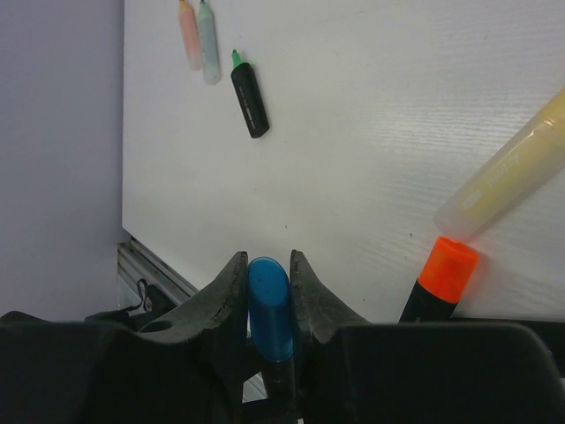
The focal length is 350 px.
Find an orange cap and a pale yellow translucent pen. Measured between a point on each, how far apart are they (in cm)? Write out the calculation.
Orange cap: at (450, 265), depth ~ 20.2 cm
Pale yellow translucent pen: at (532, 155), depth ~ 16.8 cm
Difference across the image ~ 6.3 cm
Depth difference = 20.2 - 16.8 = 3.4 cm
Straight-line distance = sqrt(difference across the image**2 + depth difference**2) = sqrt(6.3**2 + 3.4**2) = 7.2 cm
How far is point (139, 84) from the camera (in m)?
0.593
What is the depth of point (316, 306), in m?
0.086
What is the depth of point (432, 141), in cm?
22.0
